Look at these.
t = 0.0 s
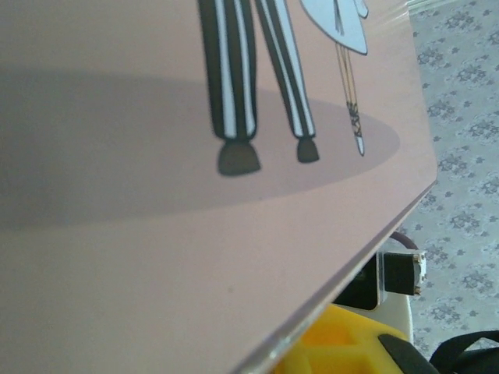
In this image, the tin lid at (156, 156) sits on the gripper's left.
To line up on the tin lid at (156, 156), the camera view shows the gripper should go up.
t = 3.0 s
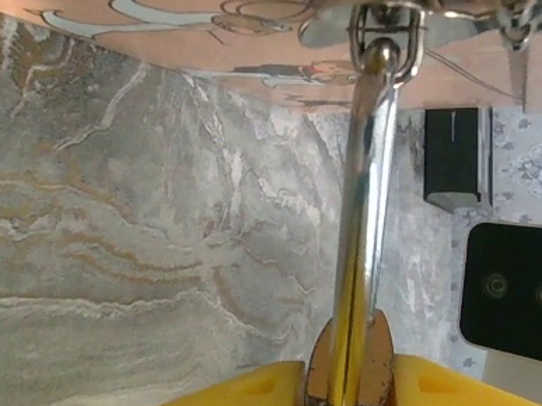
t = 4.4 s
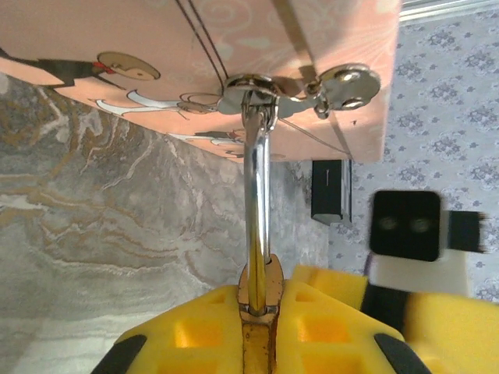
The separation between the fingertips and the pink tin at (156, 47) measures 0.074 m.
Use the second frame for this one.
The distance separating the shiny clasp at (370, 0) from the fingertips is 0.064 m.
